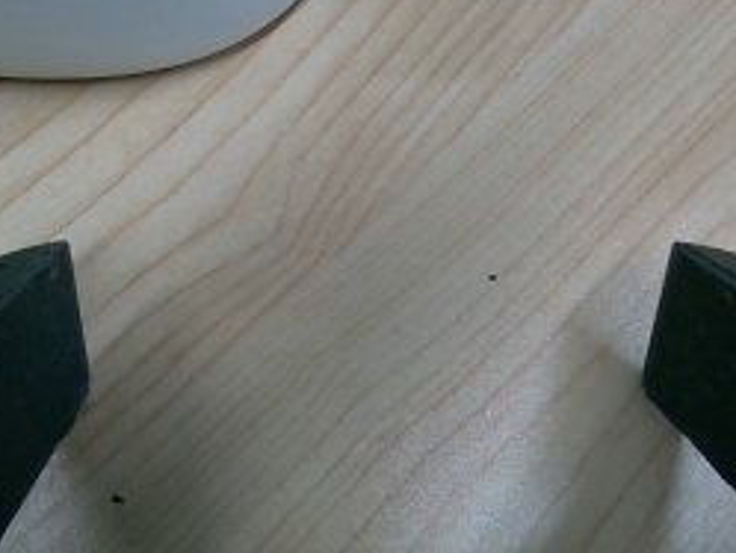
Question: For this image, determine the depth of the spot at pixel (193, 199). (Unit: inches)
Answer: The camera is 4.3 inches from the spot at pixel (193, 199).

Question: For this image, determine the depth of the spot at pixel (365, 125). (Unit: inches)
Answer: The camera is 4.7 inches from the spot at pixel (365, 125).

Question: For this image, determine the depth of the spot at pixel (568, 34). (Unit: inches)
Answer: The camera is 5.2 inches from the spot at pixel (568, 34).

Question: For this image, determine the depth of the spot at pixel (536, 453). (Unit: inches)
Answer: The camera is 3.8 inches from the spot at pixel (536, 453).

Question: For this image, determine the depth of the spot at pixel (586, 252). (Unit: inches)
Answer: The camera is 4.4 inches from the spot at pixel (586, 252).

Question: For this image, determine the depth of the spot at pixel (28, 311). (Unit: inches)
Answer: The camera is 2.9 inches from the spot at pixel (28, 311).

